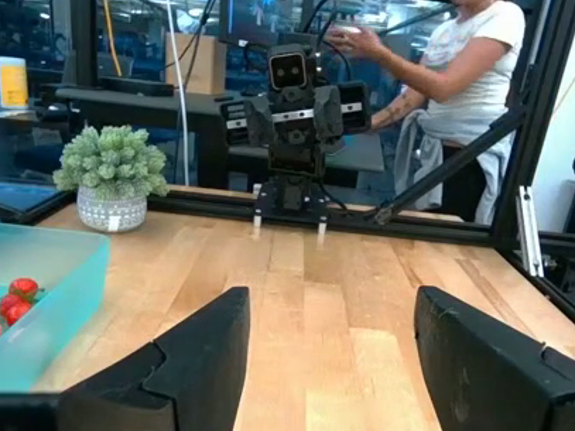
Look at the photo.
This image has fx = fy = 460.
How far into the scene is point [126, 243], counting from the camera (centimetres)?
62.0
Can you measure point [116, 249] to point [536, 88] (centimetres)?
65.8
Checking: how far is point [136, 20] from my camera right now (centimetres)?
215.4
